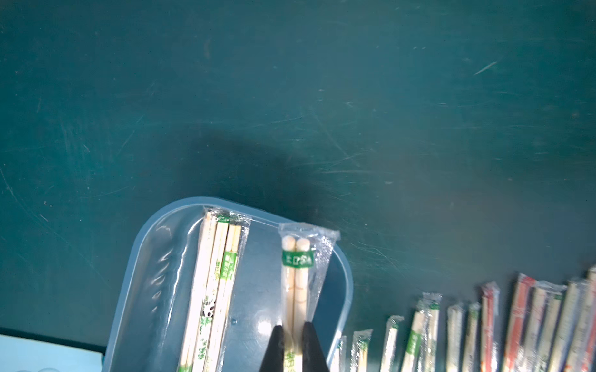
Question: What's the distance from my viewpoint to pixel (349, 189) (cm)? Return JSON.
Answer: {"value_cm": 23.1}

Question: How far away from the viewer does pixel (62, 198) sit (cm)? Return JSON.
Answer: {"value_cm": 19.6}

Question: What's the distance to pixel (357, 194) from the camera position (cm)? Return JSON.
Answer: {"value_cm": 23.2}

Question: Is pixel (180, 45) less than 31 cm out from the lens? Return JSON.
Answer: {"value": true}

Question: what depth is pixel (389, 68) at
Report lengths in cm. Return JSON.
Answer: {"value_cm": 22.8}

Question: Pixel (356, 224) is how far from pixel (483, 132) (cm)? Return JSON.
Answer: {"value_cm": 17.1}

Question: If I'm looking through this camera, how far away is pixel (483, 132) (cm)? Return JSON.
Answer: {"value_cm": 24.6}

